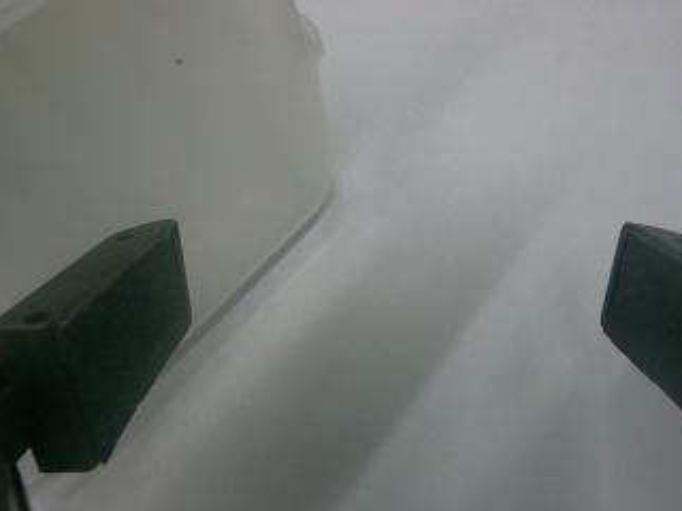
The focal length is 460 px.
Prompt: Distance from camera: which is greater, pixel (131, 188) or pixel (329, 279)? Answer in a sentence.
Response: Ranking pixel (131, 188) and pixel (329, 279) by depth, the farther comes out as pixel (329, 279).

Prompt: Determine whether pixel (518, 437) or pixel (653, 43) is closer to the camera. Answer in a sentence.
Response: From the camera's viewpoint, the closer of pixel (518, 437) and pixel (653, 43) is pixel (518, 437).

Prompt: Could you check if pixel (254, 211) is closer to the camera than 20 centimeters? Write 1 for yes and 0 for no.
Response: 1

